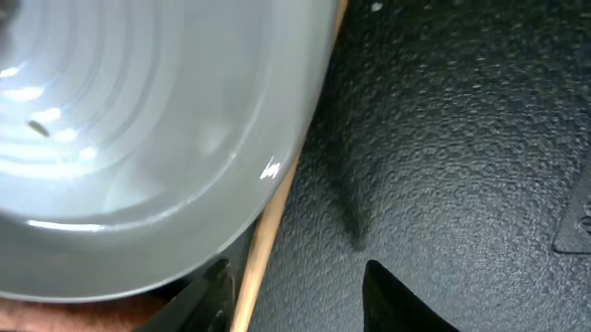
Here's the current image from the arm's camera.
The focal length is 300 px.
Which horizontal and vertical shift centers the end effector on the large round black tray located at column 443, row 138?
4.4 cm to the right / 4.2 cm up

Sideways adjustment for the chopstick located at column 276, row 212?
0.5 cm to the left

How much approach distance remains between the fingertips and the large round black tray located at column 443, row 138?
approx. 1.0 cm

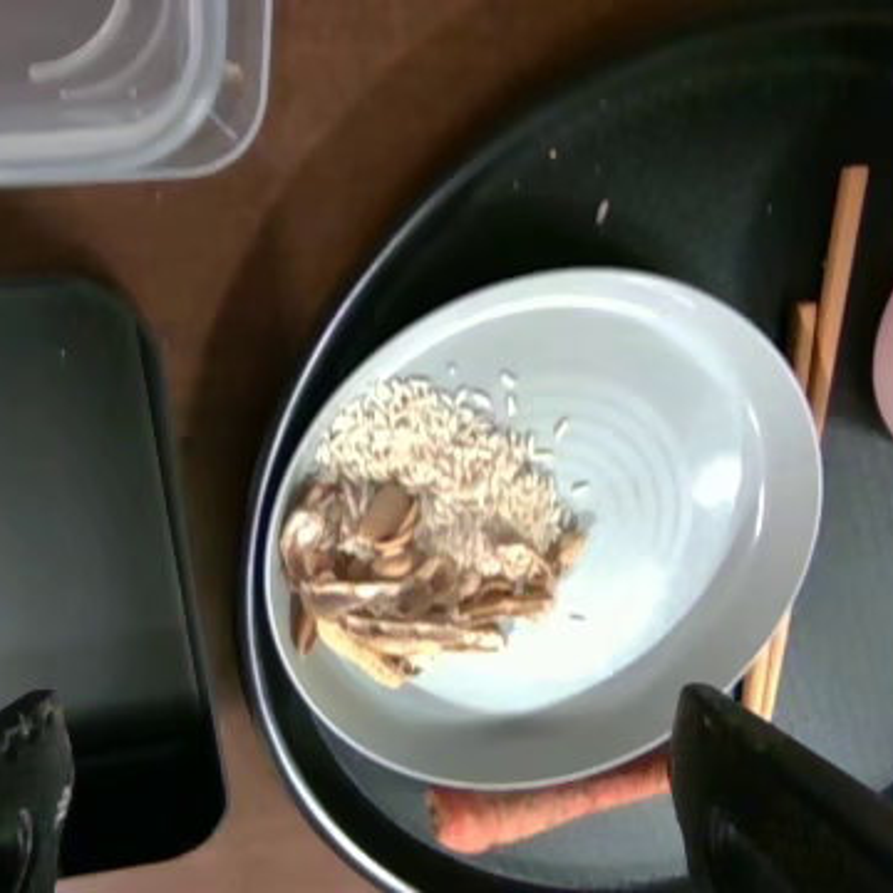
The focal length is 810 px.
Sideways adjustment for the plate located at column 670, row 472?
9.9 cm to the right

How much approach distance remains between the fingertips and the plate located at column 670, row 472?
approx. 17.1 cm

